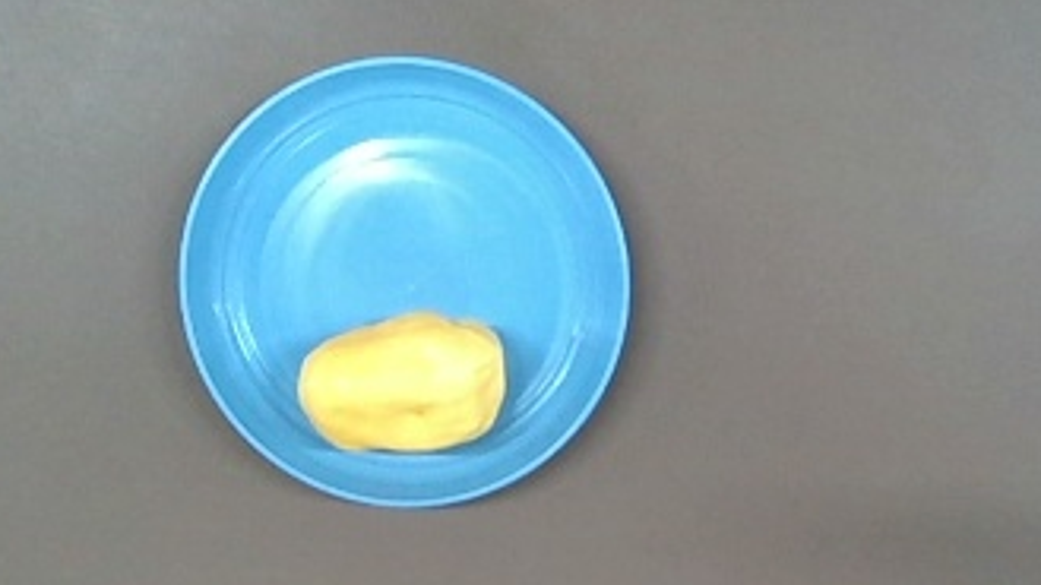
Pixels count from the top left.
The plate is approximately 20 cm in width.
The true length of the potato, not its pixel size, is 9 cm.
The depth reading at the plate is 55 cm.
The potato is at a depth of 52 cm.
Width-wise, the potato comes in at 6 cm.
